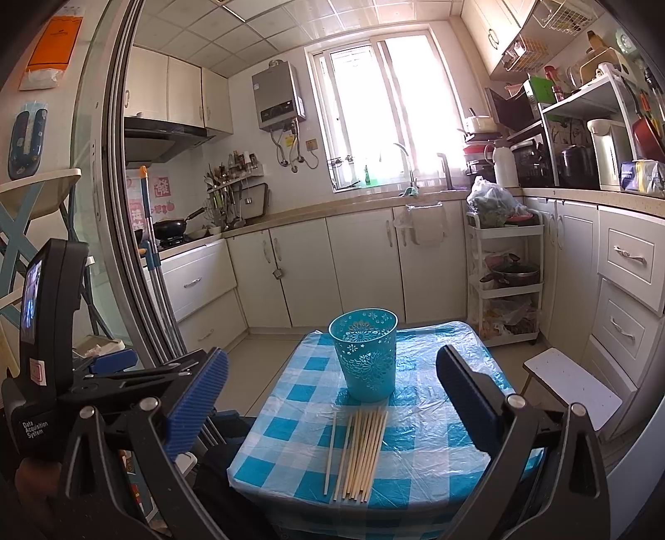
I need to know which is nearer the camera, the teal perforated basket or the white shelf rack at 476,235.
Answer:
the teal perforated basket
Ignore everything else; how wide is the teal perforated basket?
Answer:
~108 mm
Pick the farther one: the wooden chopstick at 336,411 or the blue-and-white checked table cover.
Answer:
the wooden chopstick
